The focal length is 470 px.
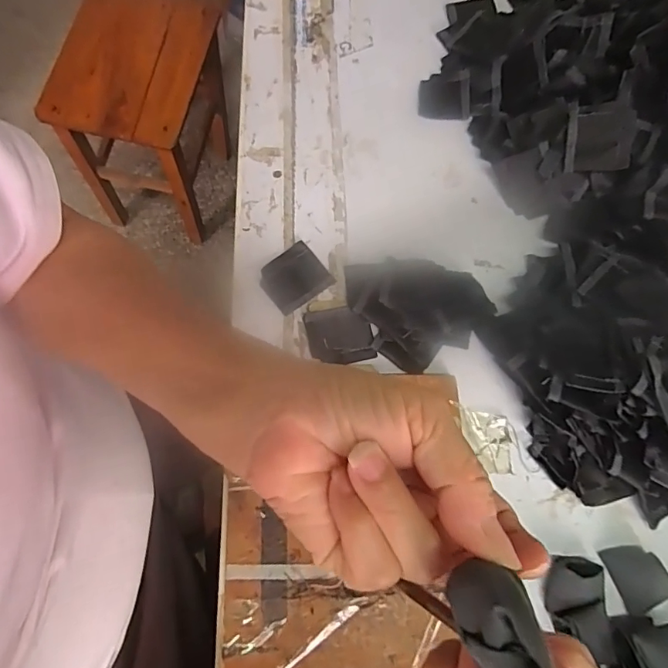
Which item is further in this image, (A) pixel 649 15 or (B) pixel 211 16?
(B) pixel 211 16

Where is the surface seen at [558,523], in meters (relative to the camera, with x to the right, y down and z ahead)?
(0.169, 0.141, 0.396)

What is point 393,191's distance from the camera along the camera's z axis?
0.441m

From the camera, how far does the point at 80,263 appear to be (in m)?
0.243

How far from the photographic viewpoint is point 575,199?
1.446 ft

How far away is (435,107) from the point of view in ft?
1.542

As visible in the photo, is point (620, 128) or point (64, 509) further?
point (620, 128)

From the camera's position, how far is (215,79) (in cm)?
101.2

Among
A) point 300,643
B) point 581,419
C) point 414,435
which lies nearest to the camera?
point 414,435

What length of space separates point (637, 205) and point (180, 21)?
0.817 meters

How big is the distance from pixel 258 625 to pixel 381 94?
469mm

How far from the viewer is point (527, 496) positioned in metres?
0.396

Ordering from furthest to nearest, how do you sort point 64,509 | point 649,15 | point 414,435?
point 649,15, point 64,509, point 414,435

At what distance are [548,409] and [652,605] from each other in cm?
15.1

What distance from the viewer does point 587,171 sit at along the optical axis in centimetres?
42.1

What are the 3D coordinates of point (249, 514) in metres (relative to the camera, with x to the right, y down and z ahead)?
(-0.063, 0.128, 0.350)

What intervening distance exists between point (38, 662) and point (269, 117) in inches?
17.67

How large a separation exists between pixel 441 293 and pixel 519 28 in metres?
0.294

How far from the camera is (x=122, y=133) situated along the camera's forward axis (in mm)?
751

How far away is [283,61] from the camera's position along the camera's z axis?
0.458 m

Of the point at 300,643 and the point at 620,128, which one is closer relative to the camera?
the point at 300,643

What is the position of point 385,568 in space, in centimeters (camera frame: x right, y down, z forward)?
(1.6, 7.5, 16.4)
